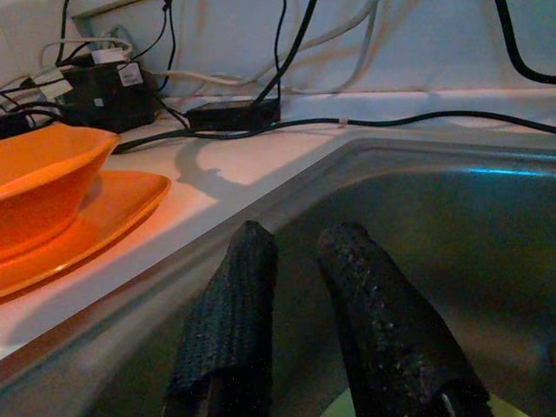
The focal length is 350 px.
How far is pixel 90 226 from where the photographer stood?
249 millimetres

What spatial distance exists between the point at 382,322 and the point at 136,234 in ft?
0.699

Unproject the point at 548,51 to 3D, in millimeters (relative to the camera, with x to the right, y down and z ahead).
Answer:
(219, -123, 281)

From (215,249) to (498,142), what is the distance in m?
0.257

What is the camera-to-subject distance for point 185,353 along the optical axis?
6.2cm

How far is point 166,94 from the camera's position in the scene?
0.590m

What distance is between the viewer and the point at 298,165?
323 mm

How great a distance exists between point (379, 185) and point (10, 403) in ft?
0.833

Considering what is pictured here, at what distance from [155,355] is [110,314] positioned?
2.9 centimetres

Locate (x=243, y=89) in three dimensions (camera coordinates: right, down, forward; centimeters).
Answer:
(-4.7, -15.9, 48.3)

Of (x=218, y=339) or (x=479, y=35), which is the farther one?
(x=479, y=35)

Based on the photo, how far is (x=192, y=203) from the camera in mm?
278

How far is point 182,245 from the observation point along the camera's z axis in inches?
8.67

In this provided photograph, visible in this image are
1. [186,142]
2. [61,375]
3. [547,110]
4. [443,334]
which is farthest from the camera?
[186,142]

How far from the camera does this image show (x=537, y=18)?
0.907ft

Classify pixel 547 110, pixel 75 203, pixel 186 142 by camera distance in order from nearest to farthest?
pixel 75 203 → pixel 547 110 → pixel 186 142

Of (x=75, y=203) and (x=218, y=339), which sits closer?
(x=218, y=339)

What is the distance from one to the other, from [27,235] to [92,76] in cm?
40.8

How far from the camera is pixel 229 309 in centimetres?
6.6

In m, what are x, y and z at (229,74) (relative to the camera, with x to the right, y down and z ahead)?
(-0.068, -0.184, 0.495)

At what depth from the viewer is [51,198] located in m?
0.200

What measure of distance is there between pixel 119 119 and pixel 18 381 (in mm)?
490

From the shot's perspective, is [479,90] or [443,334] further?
[479,90]
